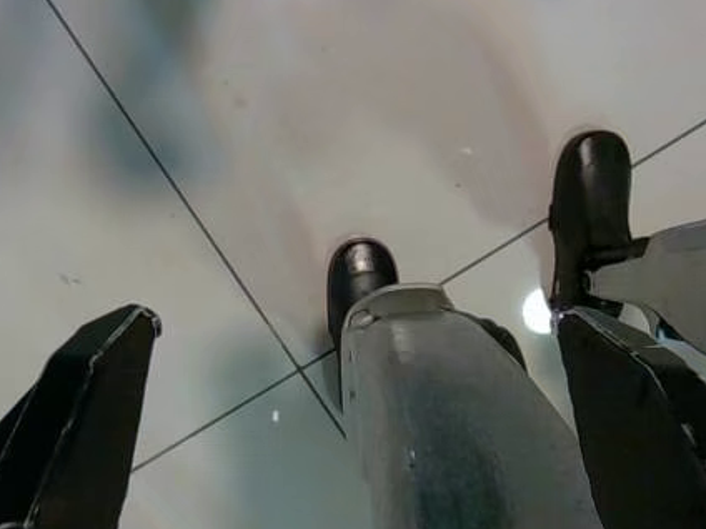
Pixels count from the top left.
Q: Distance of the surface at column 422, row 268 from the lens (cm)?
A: Around 65.5 centimetres.
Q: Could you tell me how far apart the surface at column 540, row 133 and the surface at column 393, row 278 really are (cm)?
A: My estimate is 19.2 centimetres.
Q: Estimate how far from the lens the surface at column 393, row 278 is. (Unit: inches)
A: 25.5 inches or so.
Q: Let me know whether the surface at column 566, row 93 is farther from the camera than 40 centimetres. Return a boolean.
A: True
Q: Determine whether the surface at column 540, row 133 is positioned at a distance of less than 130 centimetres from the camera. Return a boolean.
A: True
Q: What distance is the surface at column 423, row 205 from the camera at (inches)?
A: It's about 25.4 inches away.
